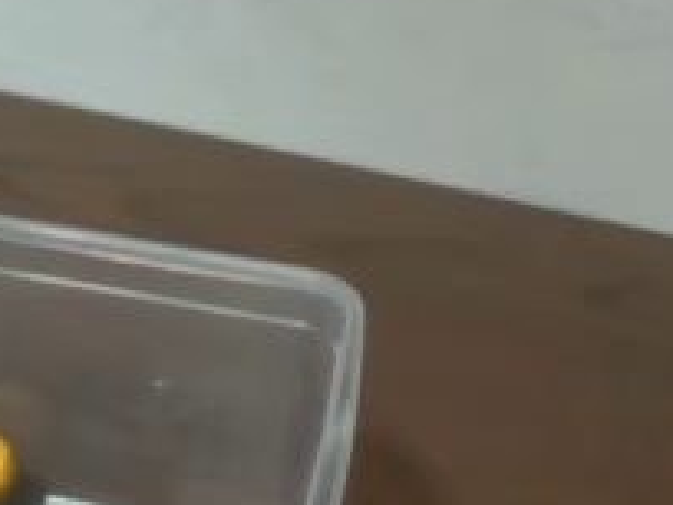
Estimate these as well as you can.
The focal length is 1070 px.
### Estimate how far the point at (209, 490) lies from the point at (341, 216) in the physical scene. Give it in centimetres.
Roughly 25.5 cm

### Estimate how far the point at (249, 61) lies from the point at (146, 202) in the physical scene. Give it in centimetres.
Roughly 10.8 cm

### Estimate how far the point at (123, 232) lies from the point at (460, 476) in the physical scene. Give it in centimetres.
Roughly 22.6 cm

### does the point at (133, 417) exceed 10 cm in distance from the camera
Yep

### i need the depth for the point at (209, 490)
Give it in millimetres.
Roughly 347 mm

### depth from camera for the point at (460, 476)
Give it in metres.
Roughly 0.395 m

